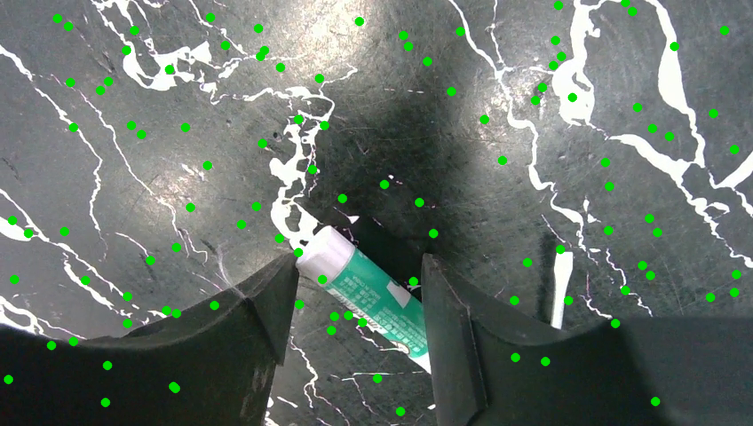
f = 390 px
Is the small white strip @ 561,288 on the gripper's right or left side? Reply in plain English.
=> It's right for the small white strip @ 561,288.
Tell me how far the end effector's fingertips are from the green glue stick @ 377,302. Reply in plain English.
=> I estimate 0.7 inches.
